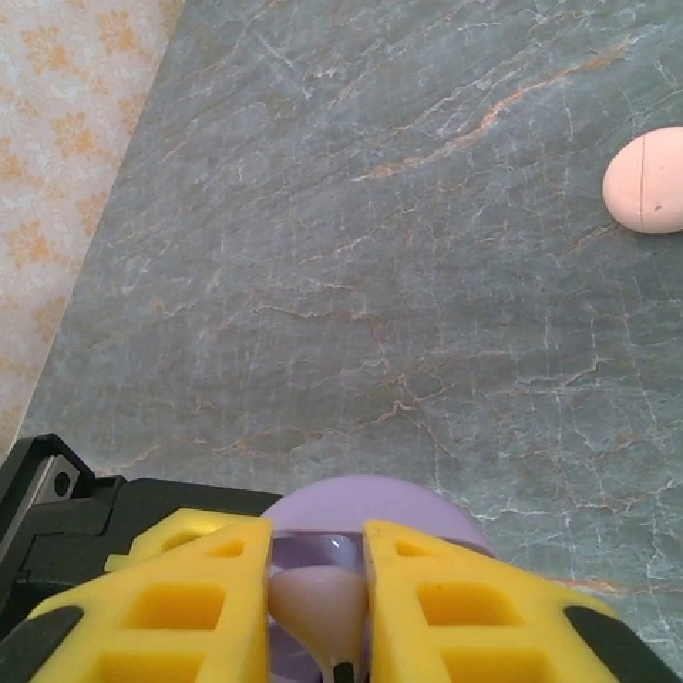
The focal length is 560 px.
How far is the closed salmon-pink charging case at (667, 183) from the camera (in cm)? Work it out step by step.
Actual span ≈ 4.9 cm
Opposite edges: (667, 127), (667, 234)
Span in the image = 234 - 127 = 107 px
Distance from the camera = focal length * actual span / span in the image = 560 * 4.9 / 107 = 25.6 cm
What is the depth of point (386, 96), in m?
0.40
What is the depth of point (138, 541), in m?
0.12
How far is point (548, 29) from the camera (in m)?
0.33
